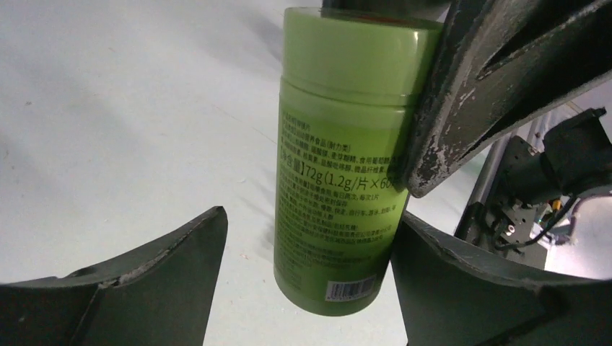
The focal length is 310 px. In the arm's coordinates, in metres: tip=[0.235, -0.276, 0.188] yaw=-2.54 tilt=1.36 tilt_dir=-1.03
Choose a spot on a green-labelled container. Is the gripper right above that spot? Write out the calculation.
Green-labelled container: pixel (358, 55)
Spot straight below the gripper: (304, 213)
Offset right in the picture ≈ -0.012 m, ignoring height (the point only appears right of the landing spot because of the viewpoint)
Offset up in the picture ≈ 0.005 m
Picture right, in the arm's axes = (cos(yaw), sin(yaw)) = (cos(-2.54), sin(-2.54)) = (-0.824, -0.566)
Picture up, in the arm's axes = (-sin(yaw), cos(yaw)) = (0.566, -0.824)
Move = offset right * picture right + offset up * picture up = -0.012 * (-0.824, -0.566) + 0.005 * (0.566, -0.824) = (0.013, 0.003) m
Target = tip + move = (0.235, -0.276) + (0.013, 0.003) = (0.248, -0.273) m
Distance to move = sqrt(0.013^2 + 0.003^2) = 0.013 m
Lined up (within 0.02 m)? 0.013 < 0.02, so yes
